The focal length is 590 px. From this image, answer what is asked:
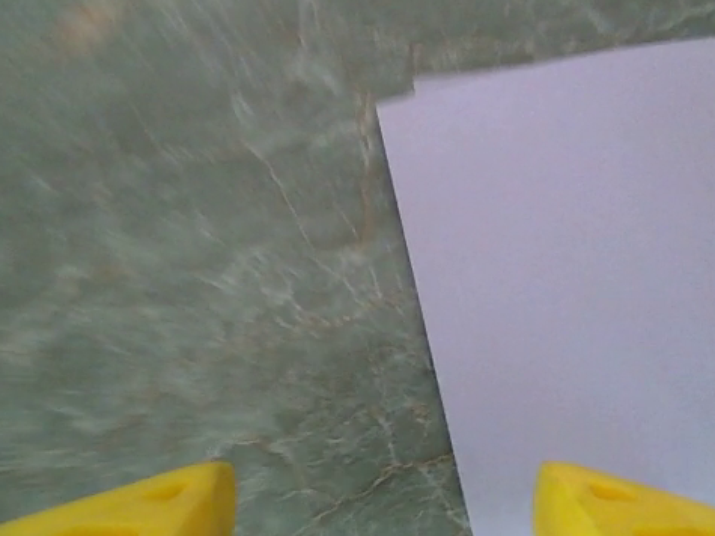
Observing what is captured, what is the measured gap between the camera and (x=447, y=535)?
0.462ft

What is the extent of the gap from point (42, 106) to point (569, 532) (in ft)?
0.550

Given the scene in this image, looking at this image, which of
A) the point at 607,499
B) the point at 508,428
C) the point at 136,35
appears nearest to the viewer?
the point at 607,499

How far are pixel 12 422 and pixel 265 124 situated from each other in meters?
0.101

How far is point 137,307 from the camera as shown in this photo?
0.156m

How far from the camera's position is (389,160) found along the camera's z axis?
0.158 m

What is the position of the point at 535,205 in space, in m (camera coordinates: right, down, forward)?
(0.047, -0.016, 0.153)

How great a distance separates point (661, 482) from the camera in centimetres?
13.9

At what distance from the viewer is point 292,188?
0.519 feet

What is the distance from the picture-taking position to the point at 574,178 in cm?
15.3

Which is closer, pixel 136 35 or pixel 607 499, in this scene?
pixel 607 499

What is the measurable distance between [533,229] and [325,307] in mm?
58

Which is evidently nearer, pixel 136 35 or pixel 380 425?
pixel 380 425

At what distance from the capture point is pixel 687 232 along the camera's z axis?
14.9cm

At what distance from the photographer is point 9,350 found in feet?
0.512

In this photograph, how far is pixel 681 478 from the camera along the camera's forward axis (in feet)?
0.456

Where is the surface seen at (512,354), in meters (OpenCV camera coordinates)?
(0.039, 0.022, 0.147)

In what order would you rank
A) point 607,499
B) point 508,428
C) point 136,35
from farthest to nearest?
point 136,35 → point 508,428 → point 607,499

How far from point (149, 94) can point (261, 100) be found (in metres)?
0.031

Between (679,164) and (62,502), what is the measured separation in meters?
0.181

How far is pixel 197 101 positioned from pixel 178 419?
0.280 ft

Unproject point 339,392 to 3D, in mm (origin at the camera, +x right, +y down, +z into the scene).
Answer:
(-4, 31, 148)
